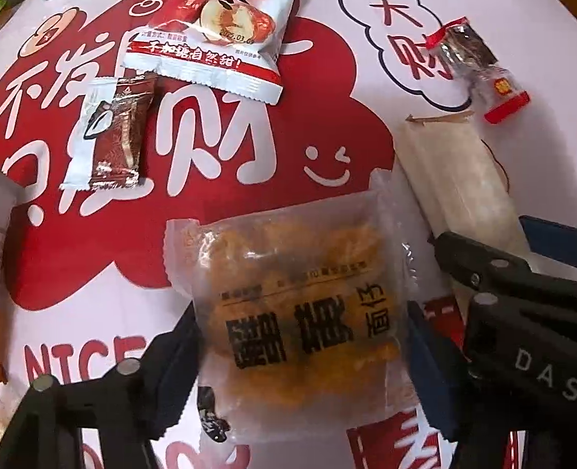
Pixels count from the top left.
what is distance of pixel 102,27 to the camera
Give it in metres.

0.200 m

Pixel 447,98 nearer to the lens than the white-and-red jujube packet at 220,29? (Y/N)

N

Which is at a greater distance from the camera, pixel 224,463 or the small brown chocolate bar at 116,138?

the small brown chocolate bar at 116,138

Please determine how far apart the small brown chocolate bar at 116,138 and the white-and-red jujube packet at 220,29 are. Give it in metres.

0.082 m

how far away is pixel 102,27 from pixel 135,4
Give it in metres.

0.037 m

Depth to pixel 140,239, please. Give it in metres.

0.151 m

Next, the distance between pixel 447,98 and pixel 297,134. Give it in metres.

0.108 m

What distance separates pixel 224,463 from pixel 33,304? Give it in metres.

0.138 m

